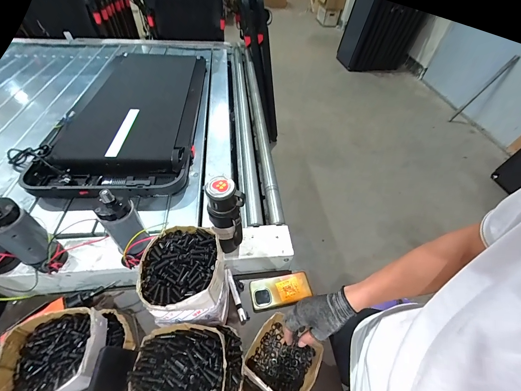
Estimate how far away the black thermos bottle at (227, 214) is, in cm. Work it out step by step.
Opposite edges: (219, 176), (230, 253)
Real size across the view: about 19.0 cm
Apparent size = sqrt((230 - 219)^2 + (253 - 176)^2) = 78 px
Focal length: about 240 px
Distance from the camera = focal length * real size / apparent size = 240 * 19.0 / 78 = 58.5 cm
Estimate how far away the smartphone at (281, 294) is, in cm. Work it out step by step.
Opposite edges: (250, 297), (309, 285)
Real size across the view: about 16.7 cm
Apparent size = sqrt((309 - 250)^2 + (297 - 285)^2) = 60 px
Distance from the camera = focal length * real size / apparent size = 240 * 16.7 / 60 = 66.8 cm
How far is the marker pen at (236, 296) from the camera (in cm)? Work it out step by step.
Opposite edges: (225, 270), (245, 322)
Real size across the view: about 15.0 cm
Apparent size = sqrt((245 - 225)^2 + (322 - 270)^2) = 56 px
Distance from the camera = focal length * real size / apparent size = 240 * 15.0 / 56 = 64.3 cm
